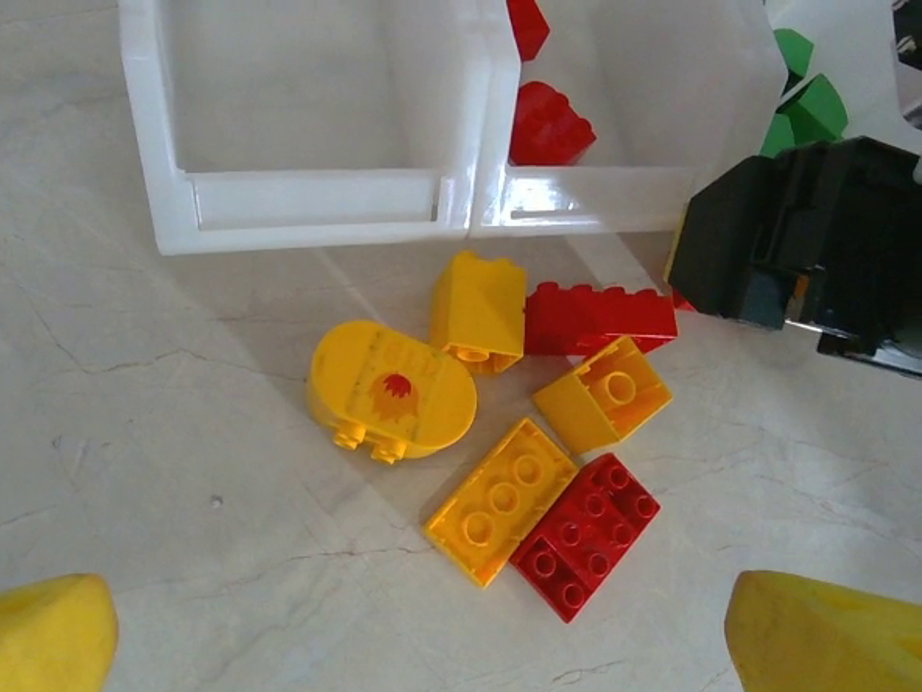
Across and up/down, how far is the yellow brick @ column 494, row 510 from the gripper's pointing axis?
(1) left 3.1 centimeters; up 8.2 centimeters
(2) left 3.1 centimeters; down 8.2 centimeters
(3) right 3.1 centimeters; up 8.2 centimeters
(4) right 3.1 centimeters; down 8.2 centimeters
4
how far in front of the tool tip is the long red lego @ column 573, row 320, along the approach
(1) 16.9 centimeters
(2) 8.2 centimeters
1
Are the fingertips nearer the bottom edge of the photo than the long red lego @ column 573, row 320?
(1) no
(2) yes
2
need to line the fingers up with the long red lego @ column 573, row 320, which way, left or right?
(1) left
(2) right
2
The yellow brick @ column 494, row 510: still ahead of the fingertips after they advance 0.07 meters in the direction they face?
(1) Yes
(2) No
1
